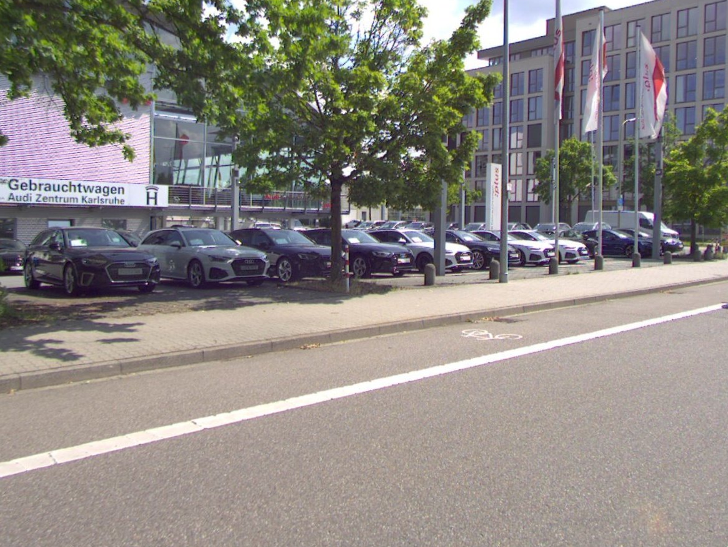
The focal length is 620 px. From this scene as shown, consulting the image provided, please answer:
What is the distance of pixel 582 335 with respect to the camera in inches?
366

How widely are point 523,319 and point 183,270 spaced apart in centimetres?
778

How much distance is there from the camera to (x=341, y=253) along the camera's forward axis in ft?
46.5

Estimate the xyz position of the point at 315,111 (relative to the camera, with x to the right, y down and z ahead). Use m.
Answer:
(-1.17, -3.69, 14.44)

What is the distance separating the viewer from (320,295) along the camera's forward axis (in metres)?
11.7

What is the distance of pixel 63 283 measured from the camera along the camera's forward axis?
12.3m

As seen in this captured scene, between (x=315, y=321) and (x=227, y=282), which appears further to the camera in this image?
(x=227, y=282)

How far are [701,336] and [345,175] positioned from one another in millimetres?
7499

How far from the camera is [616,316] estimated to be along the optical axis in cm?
1140

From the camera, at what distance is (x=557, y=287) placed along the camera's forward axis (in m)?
14.8

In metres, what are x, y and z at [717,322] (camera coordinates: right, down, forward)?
(5.72, 0.74, 10.87)

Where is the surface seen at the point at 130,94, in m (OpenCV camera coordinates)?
(-4.37, -3.21, 11.03)

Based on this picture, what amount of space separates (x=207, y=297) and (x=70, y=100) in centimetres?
485

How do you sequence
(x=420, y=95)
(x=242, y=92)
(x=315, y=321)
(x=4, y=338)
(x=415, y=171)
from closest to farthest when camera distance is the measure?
1. (x=4, y=338)
2. (x=315, y=321)
3. (x=242, y=92)
4. (x=420, y=95)
5. (x=415, y=171)

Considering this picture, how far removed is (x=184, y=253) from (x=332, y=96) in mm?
5020

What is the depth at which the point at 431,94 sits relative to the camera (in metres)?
12.6

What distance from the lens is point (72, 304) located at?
9.99m

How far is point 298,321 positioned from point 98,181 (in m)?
20.8

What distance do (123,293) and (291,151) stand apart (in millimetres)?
4741

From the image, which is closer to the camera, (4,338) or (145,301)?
(4,338)

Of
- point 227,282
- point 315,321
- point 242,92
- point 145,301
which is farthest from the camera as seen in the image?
point 227,282

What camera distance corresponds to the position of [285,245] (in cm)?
1594

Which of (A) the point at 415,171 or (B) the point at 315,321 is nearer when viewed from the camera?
(B) the point at 315,321
